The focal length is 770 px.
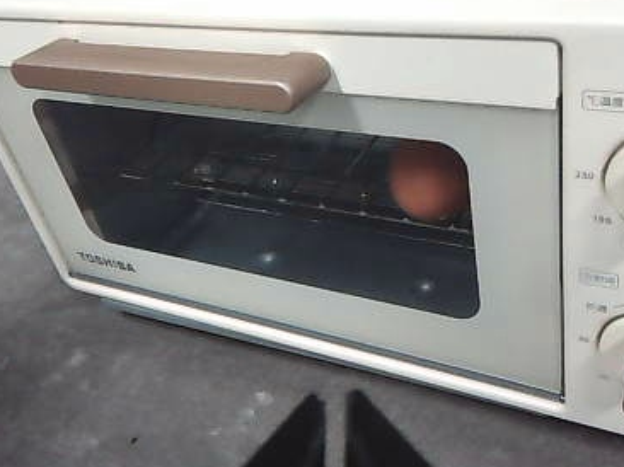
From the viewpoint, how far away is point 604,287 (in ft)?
0.885

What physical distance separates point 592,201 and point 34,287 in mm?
386

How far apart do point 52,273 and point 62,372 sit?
0.334ft

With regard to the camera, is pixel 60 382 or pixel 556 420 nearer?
pixel 556 420

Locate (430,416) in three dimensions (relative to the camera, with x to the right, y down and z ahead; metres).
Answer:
(0.057, 0.089, 0.370)

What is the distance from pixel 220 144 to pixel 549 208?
0.951 ft

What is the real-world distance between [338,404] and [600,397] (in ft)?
0.436

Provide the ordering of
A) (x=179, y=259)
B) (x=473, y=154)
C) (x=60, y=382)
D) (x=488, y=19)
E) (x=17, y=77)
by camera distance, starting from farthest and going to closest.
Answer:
(x=60, y=382)
(x=179, y=259)
(x=17, y=77)
(x=473, y=154)
(x=488, y=19)

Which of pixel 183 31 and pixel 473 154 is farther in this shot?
pixel 183 31

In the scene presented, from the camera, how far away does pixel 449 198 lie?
31.5 centimetres

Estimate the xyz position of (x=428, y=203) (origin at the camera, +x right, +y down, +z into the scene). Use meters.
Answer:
(0.050, -0.013, 0.327)

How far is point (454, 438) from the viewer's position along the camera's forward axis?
1.172 ft

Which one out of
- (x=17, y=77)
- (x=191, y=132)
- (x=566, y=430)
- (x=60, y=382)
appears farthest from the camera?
(x=191, y=132)

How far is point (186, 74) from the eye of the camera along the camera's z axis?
0.898 ft

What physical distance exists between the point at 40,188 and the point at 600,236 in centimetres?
29.7

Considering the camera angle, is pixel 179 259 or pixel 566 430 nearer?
pixel 566 430

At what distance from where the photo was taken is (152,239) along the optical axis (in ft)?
1.578

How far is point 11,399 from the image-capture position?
1.426ft

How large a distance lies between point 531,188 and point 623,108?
1.79 inches

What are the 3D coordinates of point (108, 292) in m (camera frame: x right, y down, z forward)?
(-0.118, 0.034, 0.451)

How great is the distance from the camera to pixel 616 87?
0.735 ft

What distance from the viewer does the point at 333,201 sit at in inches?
18.69

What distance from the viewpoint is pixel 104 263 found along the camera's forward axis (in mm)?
439
